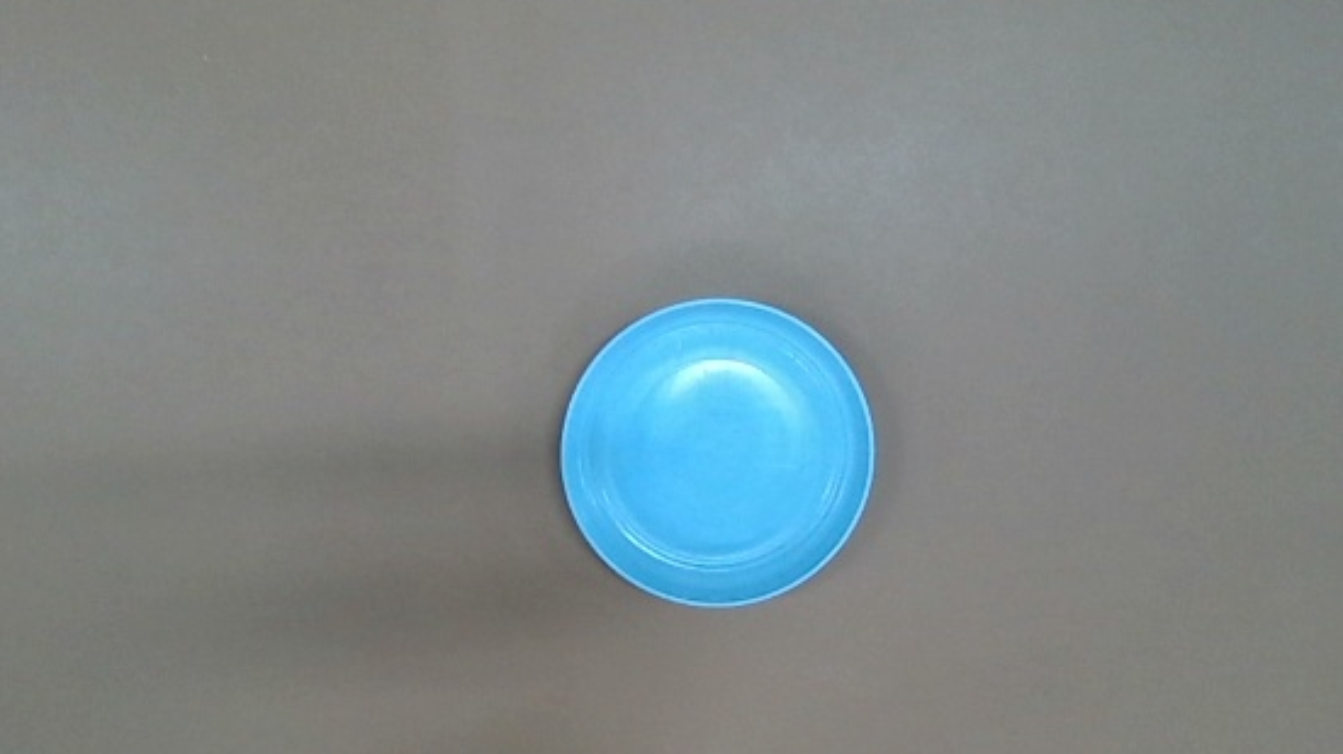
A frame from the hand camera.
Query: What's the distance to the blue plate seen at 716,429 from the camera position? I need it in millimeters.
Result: 607
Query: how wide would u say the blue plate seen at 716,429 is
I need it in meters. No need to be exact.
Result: 0.20
